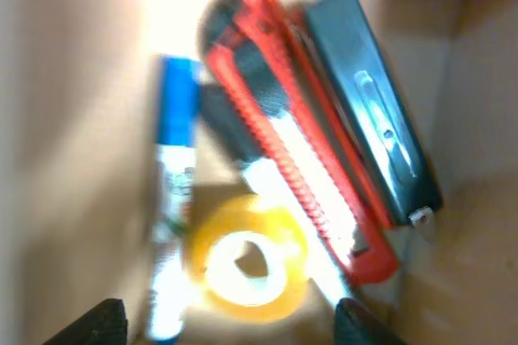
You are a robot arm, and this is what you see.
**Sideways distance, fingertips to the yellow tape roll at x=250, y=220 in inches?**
right: 0.5 inches

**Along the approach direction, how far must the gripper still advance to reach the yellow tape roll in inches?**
~2.7 inches

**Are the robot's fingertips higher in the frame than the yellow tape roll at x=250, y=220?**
no

